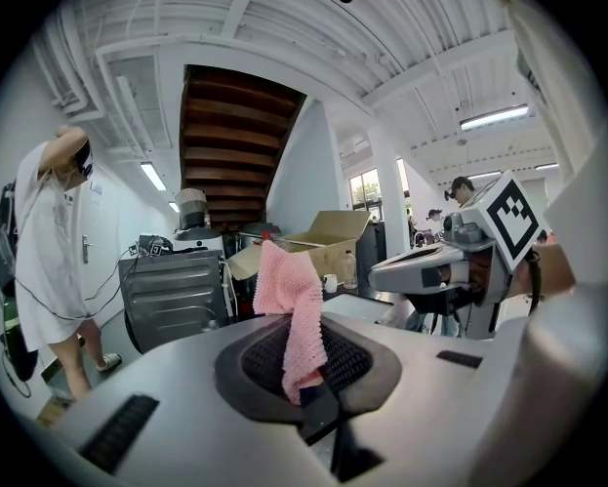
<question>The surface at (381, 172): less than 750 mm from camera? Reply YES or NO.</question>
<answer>NO</answer>
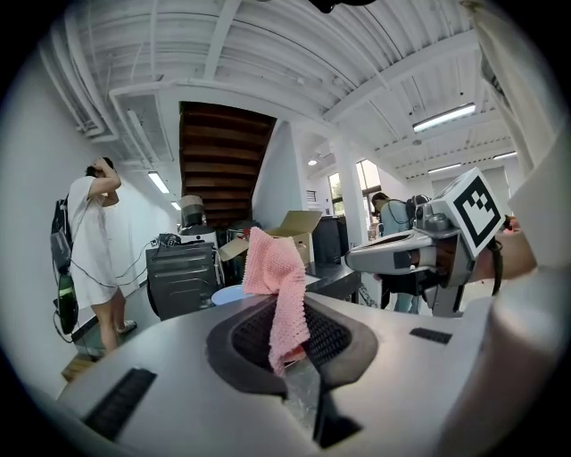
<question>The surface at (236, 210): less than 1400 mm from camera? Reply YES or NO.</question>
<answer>NO</answer>
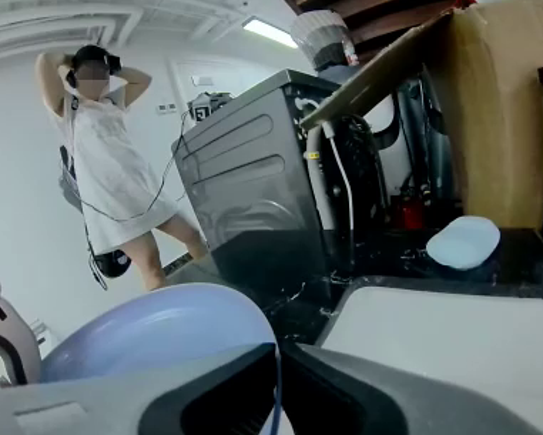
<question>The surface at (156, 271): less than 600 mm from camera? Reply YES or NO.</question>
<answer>NO</answer>
